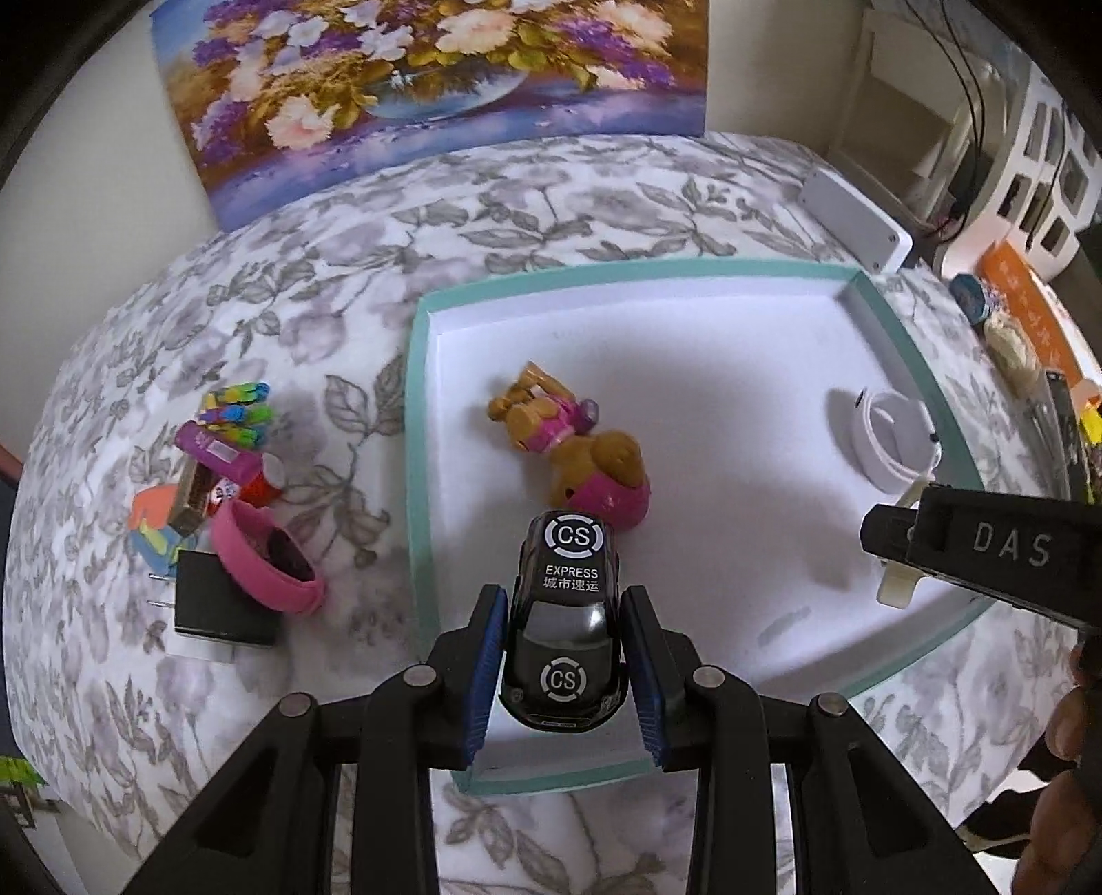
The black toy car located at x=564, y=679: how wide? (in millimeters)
Looks like 29 millimeters.

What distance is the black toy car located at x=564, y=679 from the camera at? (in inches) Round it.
Approximately 4 inches.

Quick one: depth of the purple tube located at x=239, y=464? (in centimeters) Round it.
16 centimeters from the camera.

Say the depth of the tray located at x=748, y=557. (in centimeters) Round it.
Its depth is about 17 centimeters.

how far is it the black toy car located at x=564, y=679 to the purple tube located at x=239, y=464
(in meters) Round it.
Looks like 0.18 meters.

